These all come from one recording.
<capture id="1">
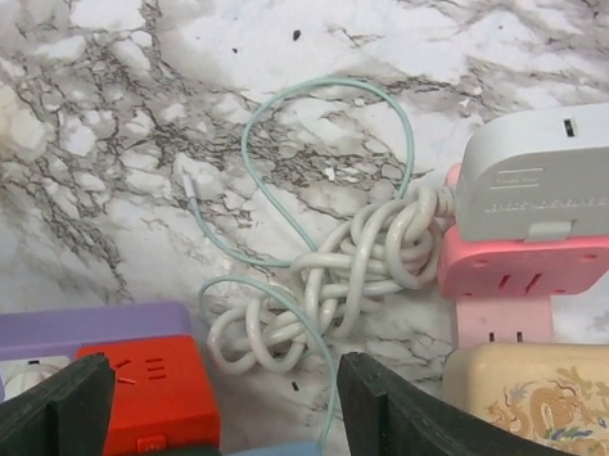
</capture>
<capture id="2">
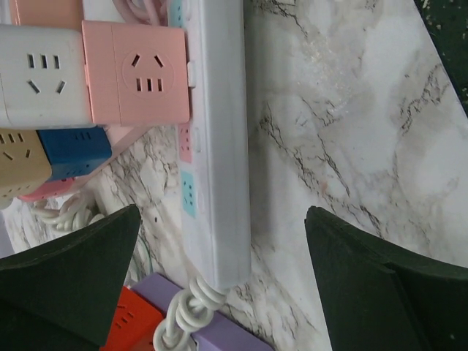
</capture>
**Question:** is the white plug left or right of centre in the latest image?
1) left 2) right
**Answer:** 1) left

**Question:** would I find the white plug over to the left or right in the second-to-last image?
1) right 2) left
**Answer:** 1) right

